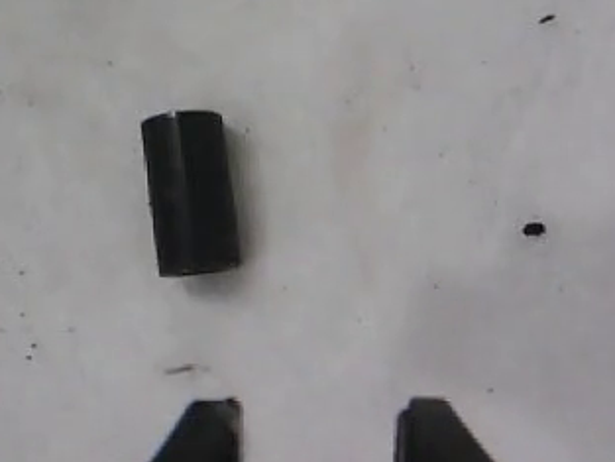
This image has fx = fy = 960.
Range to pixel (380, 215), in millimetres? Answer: roughly 211 millimetres
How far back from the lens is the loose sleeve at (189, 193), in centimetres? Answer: roughly 20.4 centimetres
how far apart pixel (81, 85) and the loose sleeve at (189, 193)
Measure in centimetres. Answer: roughly 4.3 centimetres
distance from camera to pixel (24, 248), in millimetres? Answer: roughly 224 millimetres
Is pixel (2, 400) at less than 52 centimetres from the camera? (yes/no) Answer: yes
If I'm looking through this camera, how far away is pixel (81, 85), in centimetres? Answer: roughly 22.4 centimetres
